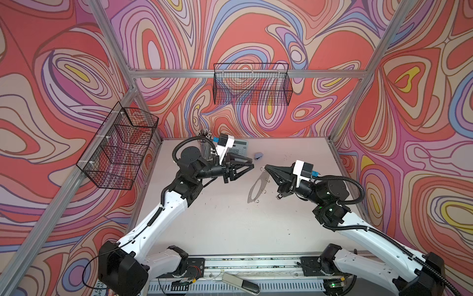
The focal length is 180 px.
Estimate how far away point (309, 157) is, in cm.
114.3
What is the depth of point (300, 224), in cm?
86.4
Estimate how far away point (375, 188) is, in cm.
88.8
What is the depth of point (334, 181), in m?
0.495
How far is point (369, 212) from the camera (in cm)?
94.8
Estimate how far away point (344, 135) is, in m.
1.162
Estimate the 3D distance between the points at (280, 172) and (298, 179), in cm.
6.2
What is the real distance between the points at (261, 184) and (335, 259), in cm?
36.5
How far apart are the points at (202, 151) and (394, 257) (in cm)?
91.4
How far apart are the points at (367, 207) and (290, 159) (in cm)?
46.9
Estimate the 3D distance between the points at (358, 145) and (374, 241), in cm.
70.1
